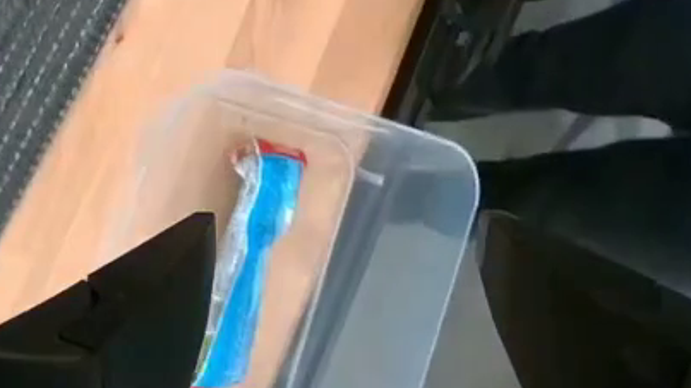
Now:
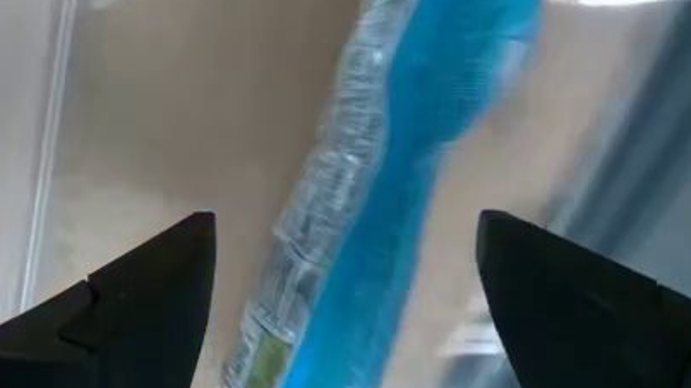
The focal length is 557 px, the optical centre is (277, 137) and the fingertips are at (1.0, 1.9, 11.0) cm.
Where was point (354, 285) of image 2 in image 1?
[237, 306]
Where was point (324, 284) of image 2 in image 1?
[226, 306]
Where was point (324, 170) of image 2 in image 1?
[225, 258]
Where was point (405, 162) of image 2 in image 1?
[254, 254]
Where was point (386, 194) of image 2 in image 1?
[248, 267]
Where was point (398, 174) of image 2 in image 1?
[252, 259]
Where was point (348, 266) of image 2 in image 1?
[236, 298]
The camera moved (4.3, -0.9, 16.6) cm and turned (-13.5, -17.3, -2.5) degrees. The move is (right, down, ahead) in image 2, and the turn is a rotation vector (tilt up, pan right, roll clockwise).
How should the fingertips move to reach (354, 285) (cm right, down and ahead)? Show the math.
Match in image 1: (237, 306)
Lens distortion: small
Corrected for the turn = (237, 306) rotated by (13.5, 17.3, 2.5) degrees = (402, 173)
Shift in y = 173 - 285 = -112 px
Pixels from centre = 173 - 137 = 36 px
Depth = (focal length · move down - pixels from centre · move ahead) / shift = (557 · (-0.9) - 36 · 16.6) / (-112) = (-501.3 - 597.6) / (-112) = -1098.9 / (-112) = 9.8 cm
Right of the camera = (x - centre x) · depth / focal length = (354 - 277) · 9.8 / 557 = 1.4 cm
Down from the camera = (y - centre y) · depth / focal length = (285 - 137) · 9.8 / 557 = 2.6 cm
Offset = (right, down, depth) - fingertips = (1.4, 2.6, 9.8) - (1.0, 1.9, 11.0) = (0.4, 0.7, -1.2) cm
Is that point where the fingertips would close? yes
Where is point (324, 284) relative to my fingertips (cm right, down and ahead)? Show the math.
Match in image 1: (226, 306)
Lens distortion: small
Corrected for the turn = (226, 306) rotated by (13.5, 17.3, 2.5) degrees = (391, 172)
Shift in y = 172 - 284 = -112 px
Pixels from centre = 172 - 137 = 35 px
Depth = (focal length · move down - pixels from centre · move ahead) / shift = (557 · (-0.9) - 35 · 16.6) / (-112) = (-501.3 - 581) / (-112) = -1082.3 / (-112) = 9.7 cm
Right of the camera = (x - centre x) · depth / focal length = (324 - 277) · 9.7 / 557 = 0.8 cm
Down from the camera = (y - centre y) · depth / focal length = (284 - 137) · 9.7 / 557 = 2.6 cm
Offset = (right, down, depth) - fingertips = (0.8, 2.6, 9.7) - (1.0, 1.9, 11.0) = (-0.2, 0.7, -1.3) cm
Is that point where the fingertips would close? yes
